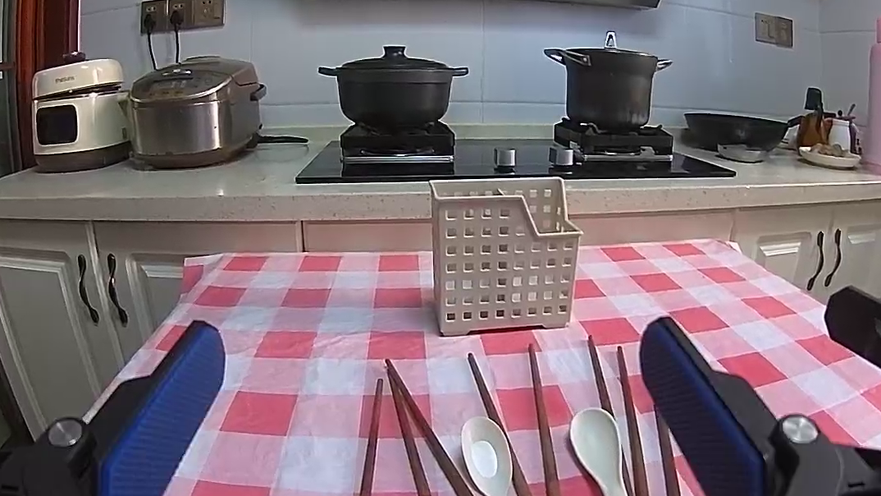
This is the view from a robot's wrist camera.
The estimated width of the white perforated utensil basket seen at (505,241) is 6 inches.
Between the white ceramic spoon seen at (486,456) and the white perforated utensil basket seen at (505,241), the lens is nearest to the white ceramic spoon.
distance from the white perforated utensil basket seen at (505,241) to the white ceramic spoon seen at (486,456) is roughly 9 inches
